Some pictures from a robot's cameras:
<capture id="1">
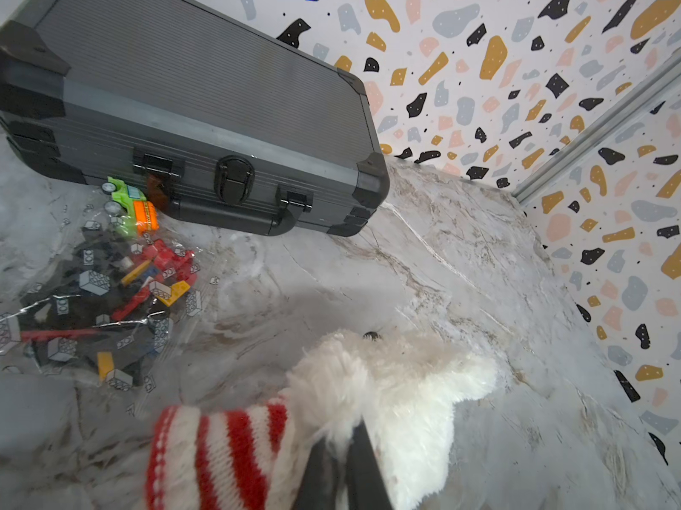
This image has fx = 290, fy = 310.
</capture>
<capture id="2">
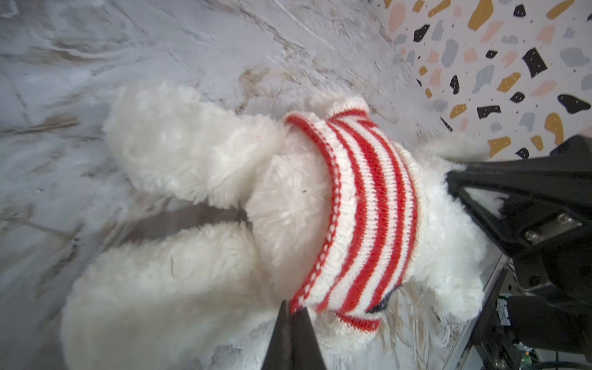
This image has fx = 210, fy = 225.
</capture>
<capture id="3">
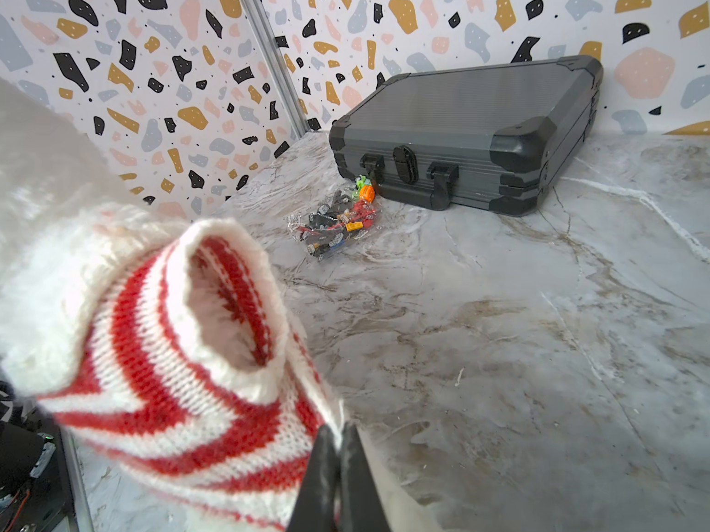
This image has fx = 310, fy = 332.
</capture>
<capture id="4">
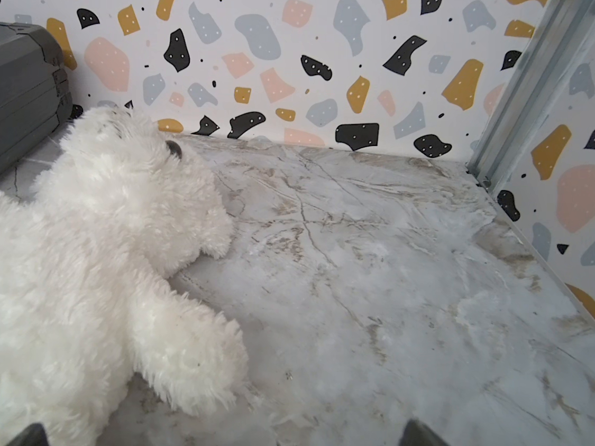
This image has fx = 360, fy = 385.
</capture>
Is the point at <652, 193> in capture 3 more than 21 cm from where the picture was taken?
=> Yes.
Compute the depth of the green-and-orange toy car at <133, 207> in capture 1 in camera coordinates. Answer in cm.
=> 25.4 cm.
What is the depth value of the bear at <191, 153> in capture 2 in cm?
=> 11.3 cm.
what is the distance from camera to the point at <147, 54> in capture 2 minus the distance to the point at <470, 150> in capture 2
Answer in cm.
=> 3.6 cm.
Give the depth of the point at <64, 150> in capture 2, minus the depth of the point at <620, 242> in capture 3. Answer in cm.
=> -18.4 cm.
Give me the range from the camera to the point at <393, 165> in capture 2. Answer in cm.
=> 11.7 cm.
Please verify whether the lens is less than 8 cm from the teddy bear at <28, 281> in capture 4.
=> No.
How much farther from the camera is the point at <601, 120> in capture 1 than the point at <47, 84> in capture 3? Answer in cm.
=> 11.0 cm.
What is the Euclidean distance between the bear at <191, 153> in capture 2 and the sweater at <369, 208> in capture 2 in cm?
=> 9.7 cm.
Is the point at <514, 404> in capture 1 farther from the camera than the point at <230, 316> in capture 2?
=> Yes.
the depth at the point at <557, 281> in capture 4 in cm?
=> 34.0 cm.
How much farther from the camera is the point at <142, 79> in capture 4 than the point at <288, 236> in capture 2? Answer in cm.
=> 33.0 cm.
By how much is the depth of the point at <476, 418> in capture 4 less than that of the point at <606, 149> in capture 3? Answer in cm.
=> 20.6 cm.
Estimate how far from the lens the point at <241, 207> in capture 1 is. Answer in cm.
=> 30.1 cm.
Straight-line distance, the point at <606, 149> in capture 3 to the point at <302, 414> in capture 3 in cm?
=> 51.4 cm.
